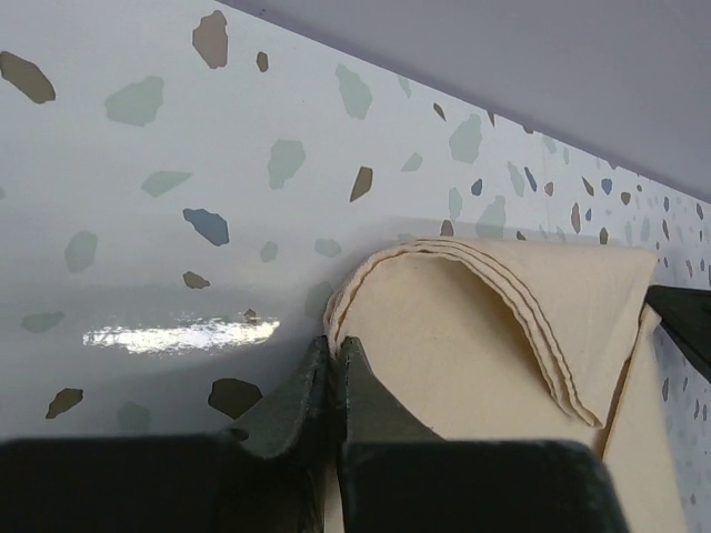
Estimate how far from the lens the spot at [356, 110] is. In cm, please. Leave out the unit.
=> 17.7
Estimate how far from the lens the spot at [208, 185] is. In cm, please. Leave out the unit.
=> 13.7
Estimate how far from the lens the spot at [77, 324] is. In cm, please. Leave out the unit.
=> 11.2
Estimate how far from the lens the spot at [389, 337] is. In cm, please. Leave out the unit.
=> 16.8
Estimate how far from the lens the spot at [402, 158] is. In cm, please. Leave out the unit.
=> 19.0
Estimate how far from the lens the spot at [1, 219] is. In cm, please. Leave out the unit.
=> 10.5
